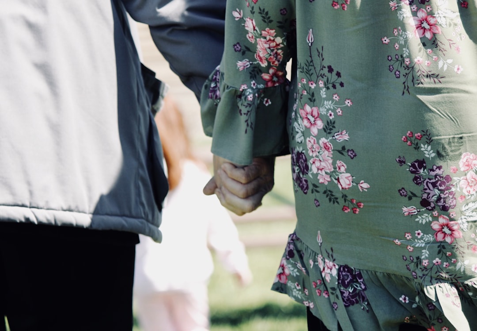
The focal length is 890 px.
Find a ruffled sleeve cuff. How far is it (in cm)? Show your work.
Pixel: (244, 119)
Edges: (202, 95), (287, 143)
Span in pixels = sqrt((287 - 202)**2 + (143 - 95)**2) = 98 px
Physical span ~ 16.5 cm
Depth = focal length * physical span / span in pixels = 890 * 16.5 / 98 = 149.8 cm
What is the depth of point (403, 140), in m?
1.291
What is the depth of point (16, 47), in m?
1.389
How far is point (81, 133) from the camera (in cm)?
144.7
